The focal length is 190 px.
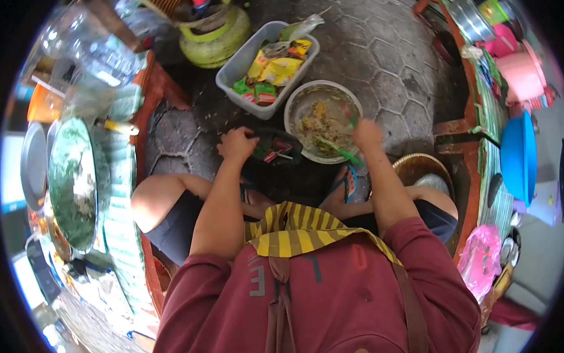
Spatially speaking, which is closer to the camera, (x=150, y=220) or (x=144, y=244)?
(x=150, y=220)

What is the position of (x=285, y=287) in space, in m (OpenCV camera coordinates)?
(0.002, 0.120, 0.179)

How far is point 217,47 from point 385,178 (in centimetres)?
58.5

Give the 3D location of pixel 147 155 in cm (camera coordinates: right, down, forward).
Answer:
(-53.5, -8.5, 60.2)

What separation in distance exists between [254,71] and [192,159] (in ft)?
1.23

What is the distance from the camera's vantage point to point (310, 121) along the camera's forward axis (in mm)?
636

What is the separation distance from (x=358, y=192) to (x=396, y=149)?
25.2 cm

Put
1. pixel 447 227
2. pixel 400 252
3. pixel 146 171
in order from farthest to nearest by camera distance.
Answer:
pixel 146 171 → pixel 447 227 → pixel 400 252

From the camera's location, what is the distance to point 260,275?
191 millimetres

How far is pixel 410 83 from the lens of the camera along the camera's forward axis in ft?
2.21

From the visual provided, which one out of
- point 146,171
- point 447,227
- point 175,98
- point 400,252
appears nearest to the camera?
point 400,252

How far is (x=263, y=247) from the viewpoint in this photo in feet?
0.77

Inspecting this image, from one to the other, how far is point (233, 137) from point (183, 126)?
1.132 ft

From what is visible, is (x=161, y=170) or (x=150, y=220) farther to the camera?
(x=161, y=170)

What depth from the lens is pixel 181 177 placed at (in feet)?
1.17

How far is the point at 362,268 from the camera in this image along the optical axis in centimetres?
20.0

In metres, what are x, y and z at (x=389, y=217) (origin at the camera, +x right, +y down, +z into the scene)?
(0.204, 0.078, 0.309)

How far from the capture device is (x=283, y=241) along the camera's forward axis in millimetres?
250

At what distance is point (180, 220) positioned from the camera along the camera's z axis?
0.30m

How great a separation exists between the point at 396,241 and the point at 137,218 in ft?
1.59

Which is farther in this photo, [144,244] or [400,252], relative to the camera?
[144,244]

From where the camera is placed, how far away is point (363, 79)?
0.66 m

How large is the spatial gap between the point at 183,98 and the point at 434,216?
2.759ft
